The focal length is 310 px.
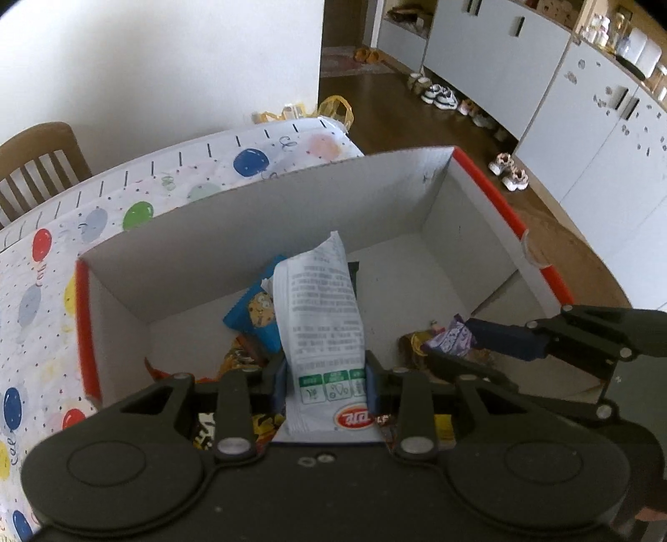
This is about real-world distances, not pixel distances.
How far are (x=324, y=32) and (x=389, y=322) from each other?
276.5cm

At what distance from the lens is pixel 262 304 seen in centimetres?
20.2

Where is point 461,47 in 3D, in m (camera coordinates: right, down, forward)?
(0.850, -1.509, 1.415)

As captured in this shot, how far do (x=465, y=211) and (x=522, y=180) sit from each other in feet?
5.221

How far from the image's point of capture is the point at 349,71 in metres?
1.970

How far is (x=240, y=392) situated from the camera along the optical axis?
3.35 inches

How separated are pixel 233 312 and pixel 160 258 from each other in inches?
2.58

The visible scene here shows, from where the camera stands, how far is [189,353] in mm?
225

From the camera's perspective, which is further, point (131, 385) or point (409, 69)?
point (409, 69)

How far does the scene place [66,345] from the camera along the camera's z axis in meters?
0.213

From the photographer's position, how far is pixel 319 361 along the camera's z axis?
133mm

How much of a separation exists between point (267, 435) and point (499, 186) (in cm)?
172.1

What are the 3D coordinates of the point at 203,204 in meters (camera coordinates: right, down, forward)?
(-0.072, -0.046, 0.165)

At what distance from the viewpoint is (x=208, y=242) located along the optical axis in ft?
0.627

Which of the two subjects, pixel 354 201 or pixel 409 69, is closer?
pixel 354 201

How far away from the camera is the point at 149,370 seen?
0.647 feet

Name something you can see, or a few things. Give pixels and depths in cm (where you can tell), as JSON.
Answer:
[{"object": "tall white packet", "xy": [319, 308], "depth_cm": 14.2}, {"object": "cardboard box", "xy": [266, 216], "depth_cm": 19.7}, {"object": "balloon-print tabletop", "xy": [46, 267]}]

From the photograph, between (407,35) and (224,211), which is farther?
(407,35)
